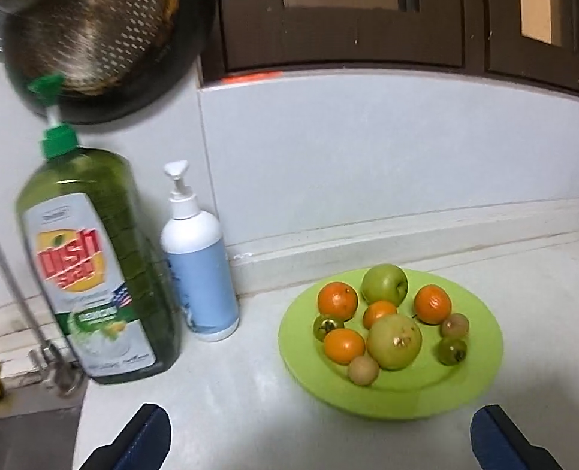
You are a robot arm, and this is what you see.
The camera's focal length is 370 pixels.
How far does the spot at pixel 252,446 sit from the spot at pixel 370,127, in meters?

0.356

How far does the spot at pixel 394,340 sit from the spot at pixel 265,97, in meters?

0.276

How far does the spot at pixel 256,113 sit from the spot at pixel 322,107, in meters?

0.072

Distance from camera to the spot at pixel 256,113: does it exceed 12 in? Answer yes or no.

Yes.

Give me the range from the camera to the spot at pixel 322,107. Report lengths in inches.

15.5

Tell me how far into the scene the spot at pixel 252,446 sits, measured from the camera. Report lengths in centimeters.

25.2

